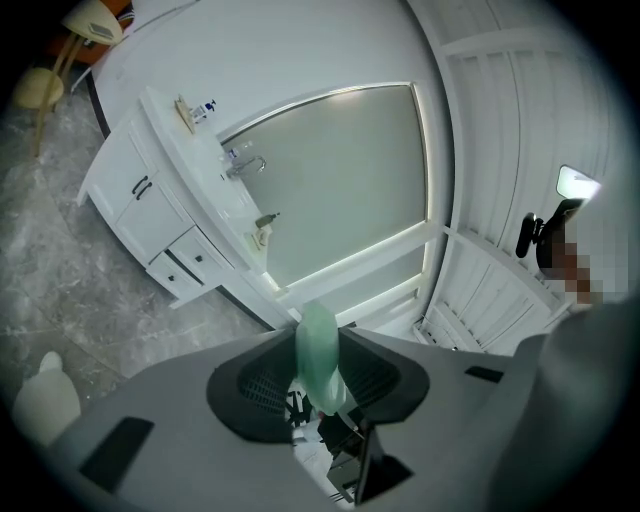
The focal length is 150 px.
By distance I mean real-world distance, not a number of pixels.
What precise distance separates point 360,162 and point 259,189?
875mm

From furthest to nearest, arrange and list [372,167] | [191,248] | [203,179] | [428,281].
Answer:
1. [428,281]
2. [372,167]
3. [191,248]
4. [203,179]

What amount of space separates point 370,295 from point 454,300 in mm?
1612

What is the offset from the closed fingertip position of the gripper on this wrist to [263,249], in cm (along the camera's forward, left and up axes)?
(75.3, 33.2, 9.5)

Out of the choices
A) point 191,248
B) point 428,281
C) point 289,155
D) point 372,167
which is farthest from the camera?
point 428,281

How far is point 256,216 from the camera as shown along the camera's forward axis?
0.983m

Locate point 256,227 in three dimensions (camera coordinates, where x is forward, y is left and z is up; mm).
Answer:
(935, 403, 189)

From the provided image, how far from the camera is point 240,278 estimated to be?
1397 millimetres

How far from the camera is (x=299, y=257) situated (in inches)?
62.04

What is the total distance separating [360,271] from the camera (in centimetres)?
168.7

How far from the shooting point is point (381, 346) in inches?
3.01

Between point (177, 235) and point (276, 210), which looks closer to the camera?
point (177, 235)

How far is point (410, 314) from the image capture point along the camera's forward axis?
2865mm

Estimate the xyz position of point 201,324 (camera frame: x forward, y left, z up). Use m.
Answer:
(1.021, 0.980, -0.572)

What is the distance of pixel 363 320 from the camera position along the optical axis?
8.090 feet

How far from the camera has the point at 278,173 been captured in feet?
3.530

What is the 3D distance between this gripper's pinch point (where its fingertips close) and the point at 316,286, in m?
1.557

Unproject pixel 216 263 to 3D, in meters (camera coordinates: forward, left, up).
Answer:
(0.681, 0.515, -0.035)

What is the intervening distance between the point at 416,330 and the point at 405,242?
9.367 ft

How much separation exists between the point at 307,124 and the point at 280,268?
135.0 centimetres

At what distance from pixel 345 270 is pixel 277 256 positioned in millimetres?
744

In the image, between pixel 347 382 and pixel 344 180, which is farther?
pixel 344 180

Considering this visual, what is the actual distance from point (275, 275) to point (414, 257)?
1.904m

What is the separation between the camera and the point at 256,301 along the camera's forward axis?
1638mm

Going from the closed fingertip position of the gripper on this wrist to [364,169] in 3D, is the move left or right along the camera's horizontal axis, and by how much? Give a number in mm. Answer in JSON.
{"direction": "right", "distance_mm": 396}

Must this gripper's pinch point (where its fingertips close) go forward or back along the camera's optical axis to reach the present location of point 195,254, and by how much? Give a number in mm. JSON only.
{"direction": "forward", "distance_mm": 511}

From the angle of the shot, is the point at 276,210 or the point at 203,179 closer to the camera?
the point at 203,179
